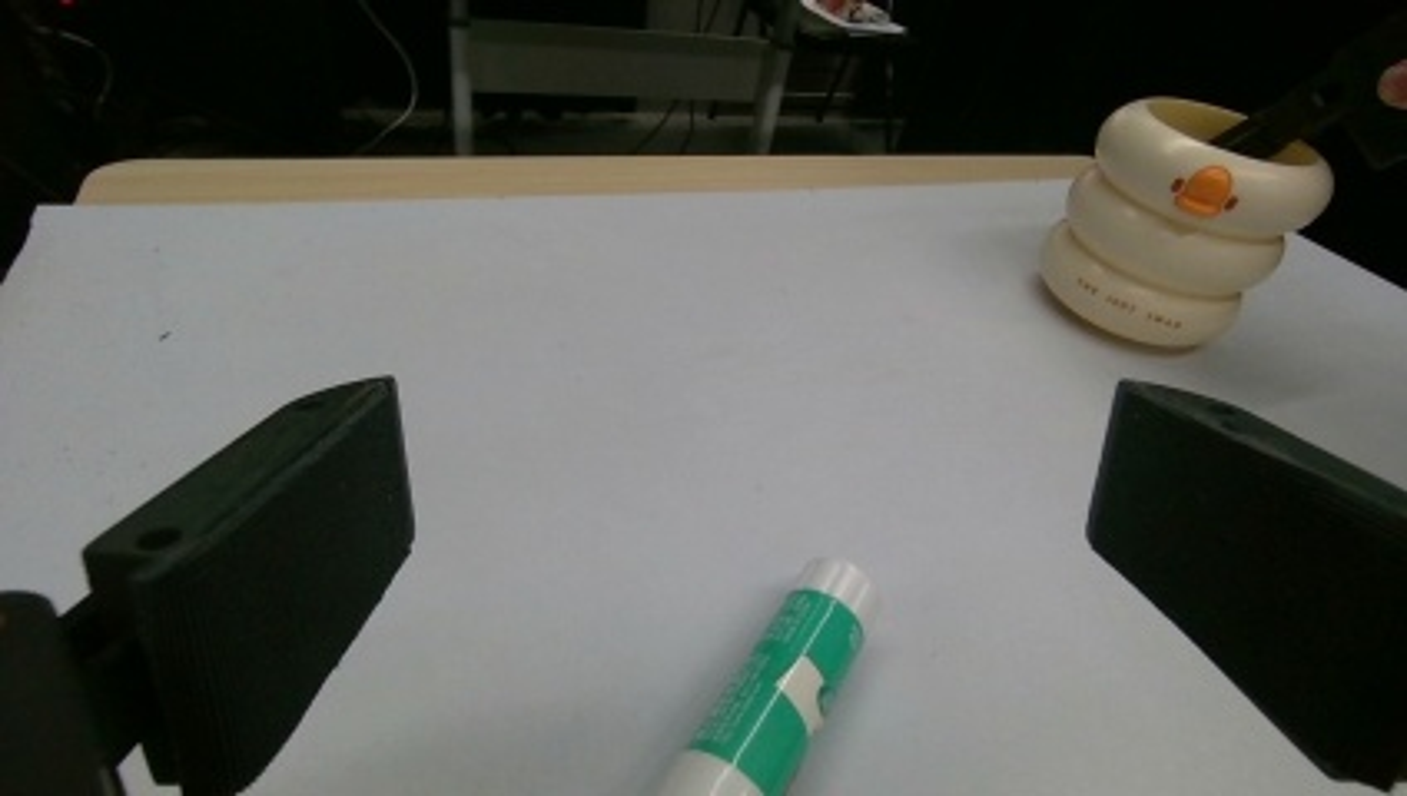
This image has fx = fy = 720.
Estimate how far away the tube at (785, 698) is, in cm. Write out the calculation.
True size ≈ 2.3 cm
Endpoints: (744, 671), (821, 722)
Apparent size = sqrt((821 - 744)^2 + (722 - 671)^2) = 92 px
Distance = focal length * true size / apparent size = 720 * 2.3 / 92 = 18.0 cm
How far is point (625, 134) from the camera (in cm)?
209.3
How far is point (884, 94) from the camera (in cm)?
233.1
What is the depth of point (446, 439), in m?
0.254
